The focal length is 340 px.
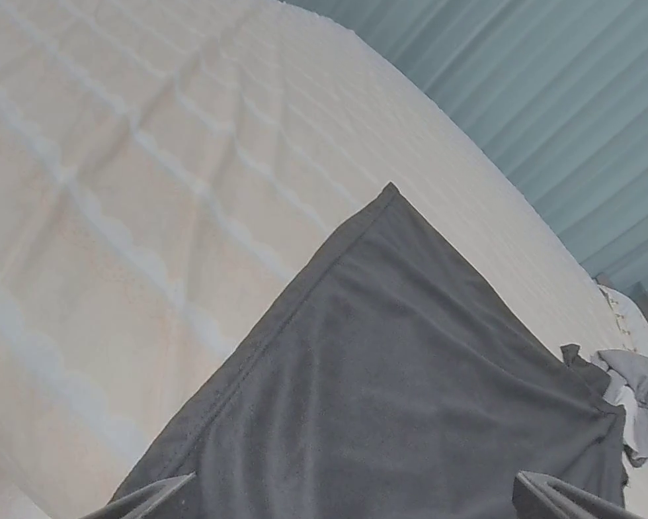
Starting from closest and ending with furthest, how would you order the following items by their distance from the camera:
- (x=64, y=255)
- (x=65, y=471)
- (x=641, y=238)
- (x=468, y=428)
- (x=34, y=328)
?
(x=65, y=471) → (x=34, y=328) → (x=64, y=255) → (x=468, y=428) → (x=641, y=238)

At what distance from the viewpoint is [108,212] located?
0.192 metres

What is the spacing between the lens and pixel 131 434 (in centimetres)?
13.0

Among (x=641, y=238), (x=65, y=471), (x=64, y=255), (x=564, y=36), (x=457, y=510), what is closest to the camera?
(x=65, y=471)

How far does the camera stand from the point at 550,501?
56mm

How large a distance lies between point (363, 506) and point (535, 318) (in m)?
0.459

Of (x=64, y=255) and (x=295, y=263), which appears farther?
(x=295, y=263)

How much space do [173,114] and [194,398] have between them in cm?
24.2

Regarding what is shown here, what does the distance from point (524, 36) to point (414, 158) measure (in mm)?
1227

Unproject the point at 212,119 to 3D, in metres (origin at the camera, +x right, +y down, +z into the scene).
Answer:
(-0.103, -0.130, 0.307)

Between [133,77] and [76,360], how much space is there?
10.51 inches

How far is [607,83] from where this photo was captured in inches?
44.18

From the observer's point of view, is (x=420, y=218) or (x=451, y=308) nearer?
(x=451, y=308)

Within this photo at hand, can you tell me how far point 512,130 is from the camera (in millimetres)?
1407

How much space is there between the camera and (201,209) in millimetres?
234

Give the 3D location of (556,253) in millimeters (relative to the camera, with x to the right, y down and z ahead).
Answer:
(748, -41, 977)

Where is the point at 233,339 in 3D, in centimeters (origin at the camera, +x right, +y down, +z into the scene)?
(-5.2, 4.4, 18.7)

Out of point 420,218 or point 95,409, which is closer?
point 95,409

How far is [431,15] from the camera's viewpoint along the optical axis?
4.441 feet

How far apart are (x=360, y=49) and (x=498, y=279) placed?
933mm

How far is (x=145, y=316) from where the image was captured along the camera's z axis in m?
0.167

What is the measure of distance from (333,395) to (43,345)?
15.3 cm

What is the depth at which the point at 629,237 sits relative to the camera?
1327mm
